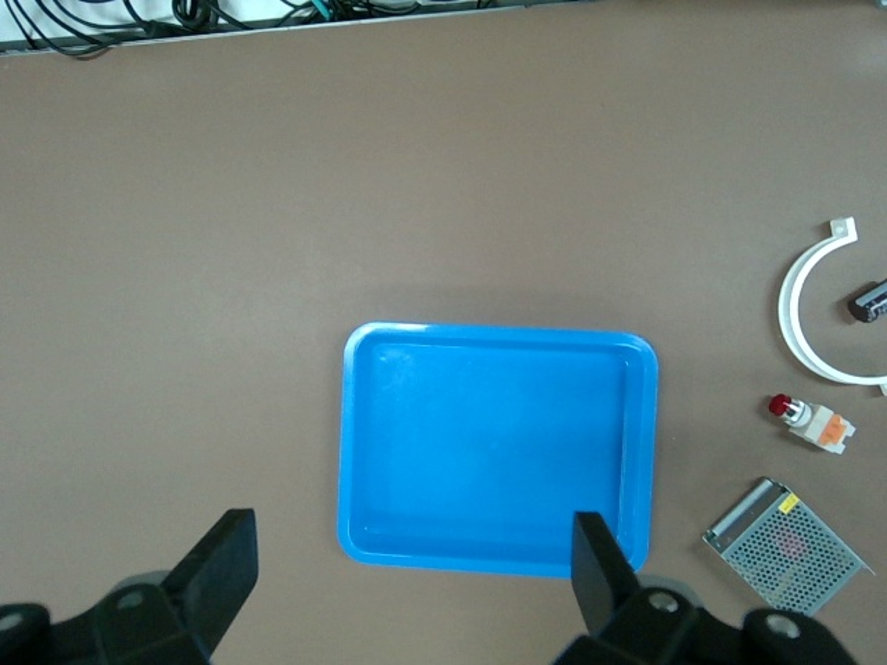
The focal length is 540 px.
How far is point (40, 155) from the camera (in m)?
0.627
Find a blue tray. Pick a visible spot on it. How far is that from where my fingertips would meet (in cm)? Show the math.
Where the fingertips would meet: pixel (414, 541), depth ≈ 16.4 cm
Blue tray: pixel (485, 435), depth ≈ 60.0 cm
Forward = object depth − fingertip depth = 60.0 − 16.4 = 43.6 cm
Right of the fingertips ≈ 5.3 cm
Down from the fingertips ≈ 4.6 cm
Total distance = √(forward² + right² + down²) = √(43.6² + 5.3² + 4.6²) = 44.2 cm
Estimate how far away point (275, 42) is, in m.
0.614
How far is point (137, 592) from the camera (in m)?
0.106
